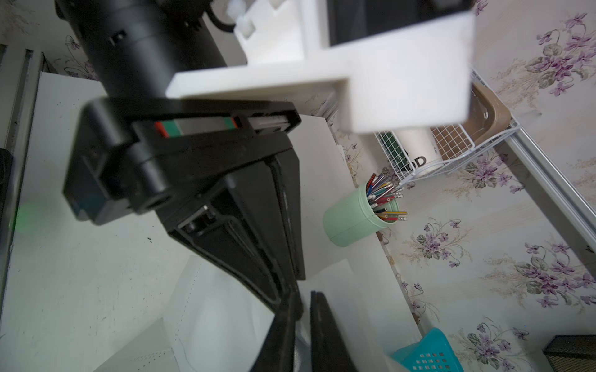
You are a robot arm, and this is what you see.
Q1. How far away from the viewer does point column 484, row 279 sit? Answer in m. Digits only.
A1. 0.484

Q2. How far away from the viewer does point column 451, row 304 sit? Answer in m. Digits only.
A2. 0.535

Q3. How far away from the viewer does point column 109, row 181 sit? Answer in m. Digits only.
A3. 0.063

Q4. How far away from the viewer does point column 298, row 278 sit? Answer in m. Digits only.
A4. 0.105

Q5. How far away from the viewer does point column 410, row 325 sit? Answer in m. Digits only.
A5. 0.541

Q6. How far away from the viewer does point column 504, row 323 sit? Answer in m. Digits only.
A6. 0.460

